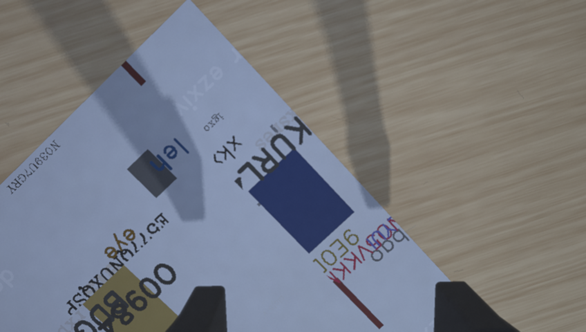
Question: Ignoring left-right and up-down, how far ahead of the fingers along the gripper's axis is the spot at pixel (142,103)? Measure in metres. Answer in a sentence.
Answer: Along where the gripper points, the separation between its tips and the spot at pixel (142,103) is 0.041 m.

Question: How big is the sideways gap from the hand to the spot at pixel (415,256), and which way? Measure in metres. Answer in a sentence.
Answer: The lateral shift required before the jaws line up with the spot at pixel (415,256) is 0.042 m to the right.

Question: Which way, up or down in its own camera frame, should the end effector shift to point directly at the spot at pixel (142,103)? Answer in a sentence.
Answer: In the camera picture, the jaws need to travel toward the spot at pixel (142,103) by going up.

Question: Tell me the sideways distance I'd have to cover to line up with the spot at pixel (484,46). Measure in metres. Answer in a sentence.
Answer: Seen from the wrist camera, the spot at pixel (484,46) is offset from the fingertips by 0.067 m to the right.

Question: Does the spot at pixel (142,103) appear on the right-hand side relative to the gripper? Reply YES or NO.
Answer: NO

